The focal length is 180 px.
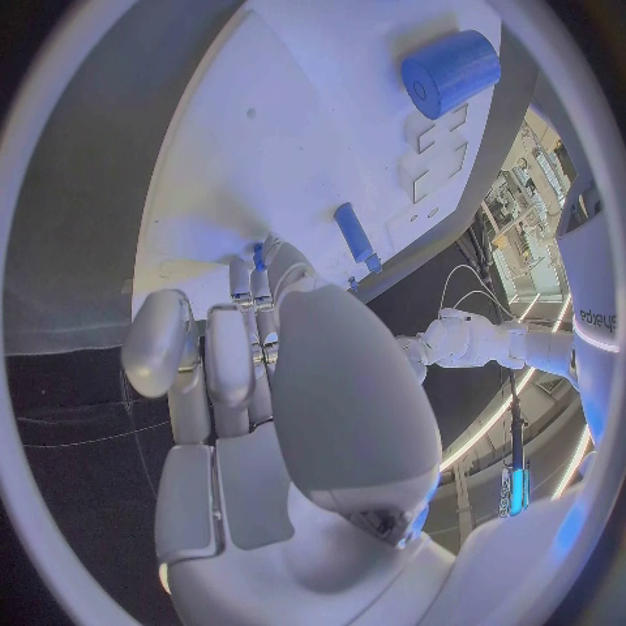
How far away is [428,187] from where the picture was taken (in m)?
0.137

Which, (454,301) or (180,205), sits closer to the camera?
(180,205)

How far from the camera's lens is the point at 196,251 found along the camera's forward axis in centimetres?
11.5

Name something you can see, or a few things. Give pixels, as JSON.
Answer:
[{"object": "cylinder", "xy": [450, 72]}]

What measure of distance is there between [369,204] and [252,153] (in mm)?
127

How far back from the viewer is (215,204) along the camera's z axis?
92 mm

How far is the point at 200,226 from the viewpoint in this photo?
9.8 cm

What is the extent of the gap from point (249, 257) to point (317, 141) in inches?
3.80

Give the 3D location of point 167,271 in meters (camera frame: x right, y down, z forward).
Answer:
(-0.113, -0.026, 0.116)

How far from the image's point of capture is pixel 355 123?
8.2cm

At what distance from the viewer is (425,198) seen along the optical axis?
0.180m

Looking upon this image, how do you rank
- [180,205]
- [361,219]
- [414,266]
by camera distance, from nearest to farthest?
1. [180,205]
2. [361,219]
3. [414,266]

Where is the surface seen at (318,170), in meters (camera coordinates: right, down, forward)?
(0.009, -0.078, 0.106)

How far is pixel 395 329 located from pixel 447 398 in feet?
1.583

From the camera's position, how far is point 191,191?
76mm

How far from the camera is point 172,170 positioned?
61 millimetres

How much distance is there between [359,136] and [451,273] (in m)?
0.769

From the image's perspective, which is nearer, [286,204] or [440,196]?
[286,204]
